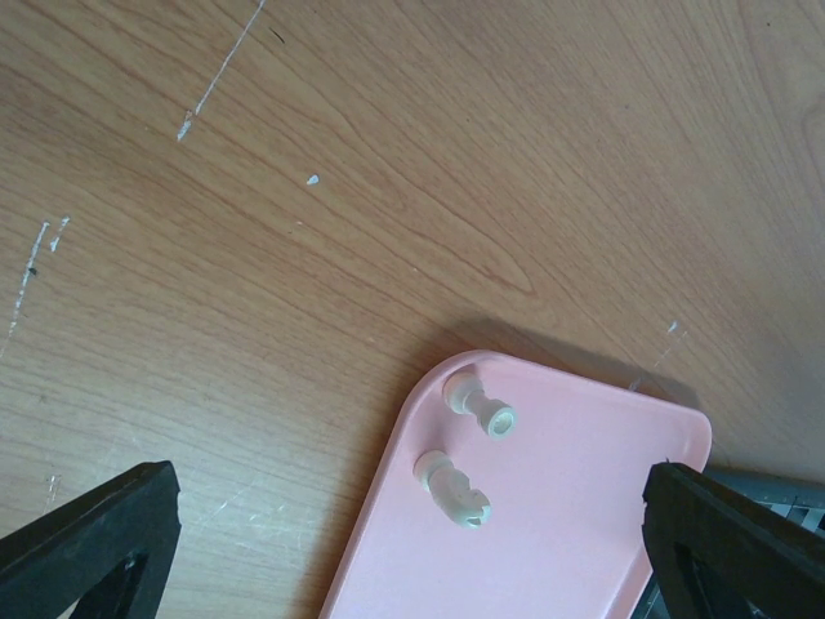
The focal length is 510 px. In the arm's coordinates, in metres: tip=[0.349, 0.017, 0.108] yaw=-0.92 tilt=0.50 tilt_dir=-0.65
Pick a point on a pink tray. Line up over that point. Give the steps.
Pink tray: pixel (557, 551)
Where the gripper would land: (284, 337)
Gap right in the image ≈ 0.143 m
Gap up in the image ≈ -0.153 m
Image right, in the arm's axes = (cos(yaw), sin(yaw)) = (cos(-0.92), sin(-0.92)) = (0.606, -0.796)
Image up, in the arm's axes = (-sin(yaw), cos(yaw)) = (0.796, 0.606)
Move = gap right × image right + gap up × image up = 0.143 × (0.606, -0.796) + (-0.153) × (0.796, 0.606) = (-0.035, -0.207) m
Target = tip + move = (0.349, 0.017) + (-0.035, -0.207) = (0.314, -0.190) m
Length of the move = √((-0.035)² + (-0.207)²) = 0.210 m
Lined up before the move (within 0.02 m)? 0.210 ≥ 0.02, so no
